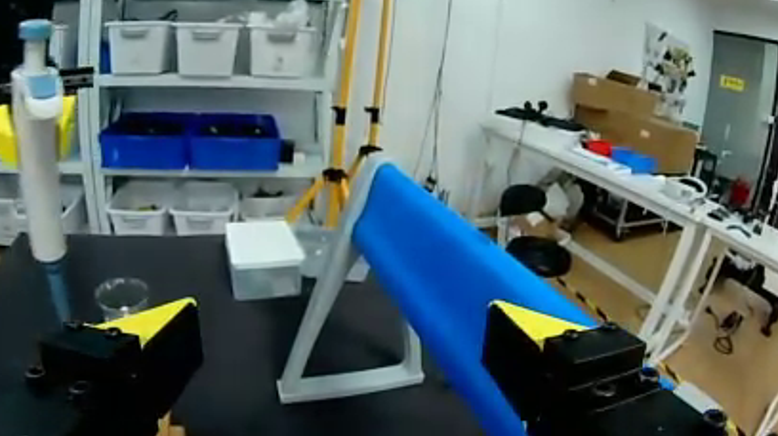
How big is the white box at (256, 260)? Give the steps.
True span ≈ 10.7 cm
Opposite edges: (228, 262), (305, 257)
Span in the image = √((305 - 228)² + (262 - 257)²) = 77 px
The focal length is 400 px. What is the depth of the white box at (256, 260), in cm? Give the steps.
Distance from the camera = focal length · true span / span in the image = 400 · 10.7 / 77 = 55.6 cm
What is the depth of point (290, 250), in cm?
57.5
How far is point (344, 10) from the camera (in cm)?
170.3
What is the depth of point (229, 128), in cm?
207.5
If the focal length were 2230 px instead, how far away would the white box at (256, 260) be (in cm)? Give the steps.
Distance from the camera = focal length · true span / span in the image = 2230 · 10.7 / 77 = 309.9 cm
